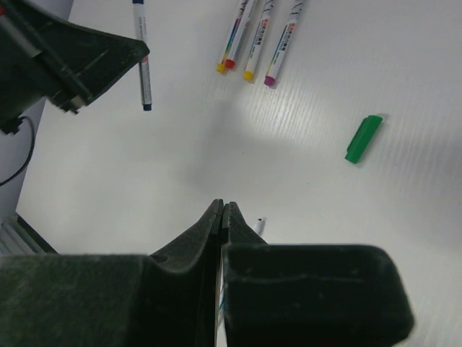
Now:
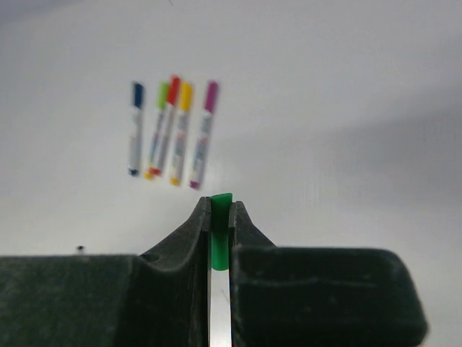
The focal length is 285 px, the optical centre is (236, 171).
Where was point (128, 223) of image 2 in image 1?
[193, 117]
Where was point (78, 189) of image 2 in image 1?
[153, 78]
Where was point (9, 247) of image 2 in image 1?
[93, 128]
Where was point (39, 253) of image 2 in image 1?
[114, 137]
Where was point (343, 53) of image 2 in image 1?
out of view
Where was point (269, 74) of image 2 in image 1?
out of view
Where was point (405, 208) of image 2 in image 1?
out of view
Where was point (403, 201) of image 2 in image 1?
out of view
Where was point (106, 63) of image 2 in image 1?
out of view
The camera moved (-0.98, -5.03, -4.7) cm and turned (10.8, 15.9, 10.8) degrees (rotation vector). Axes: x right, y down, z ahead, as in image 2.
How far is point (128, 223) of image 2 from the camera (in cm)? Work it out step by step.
In image 1: (193, 117)
Lens distortion: small
Without the rotation = (193, 117) rotated by (-10.8, -15.9, -10.8) degrees = (103, 187)
Disparity in y = 187 - 223 = -36 px
Pixels from centre = 187 - 171 = 16 px
Depth = (focal length * move down - pixels from centre * move ahead) / disparity = (285 * (-5.03) - 16 * (-4.7)) / (-36) = (-1433.55 - (-75.2)) / (-36) = -1358.35 / (-36) = 37.7 cm
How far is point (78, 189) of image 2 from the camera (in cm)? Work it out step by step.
In image 1: (153, 78)
Lens distortion: small
Without the rotation = (153, 78) rotated by (-10.8, -15.9, -10.8) degrees = (50, 153)
Disparity in y = 153 - 189 = -36 px
Pixels from centre = 153 - 171 = -18 px
Depth = (focal length * move down - pixels from centre * move ahead) / disparity = (285 * (-5.03) - (-18) * (-4.7)) / (-36) = (-1433.55 - 84.6) / (-36) = -1518.15 / (-36) = 42.2 cm
